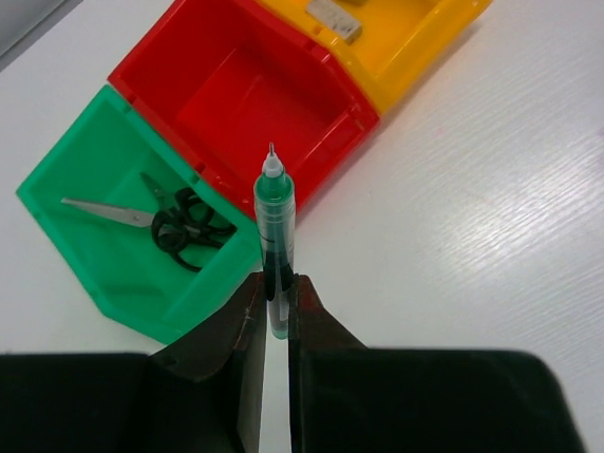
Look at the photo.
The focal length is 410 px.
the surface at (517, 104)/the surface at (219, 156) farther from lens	surface at (219, 156)
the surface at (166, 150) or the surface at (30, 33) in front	surface at (166, 150)
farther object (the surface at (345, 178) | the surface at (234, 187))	surface at (345, 178)
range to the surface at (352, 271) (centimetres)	32.2
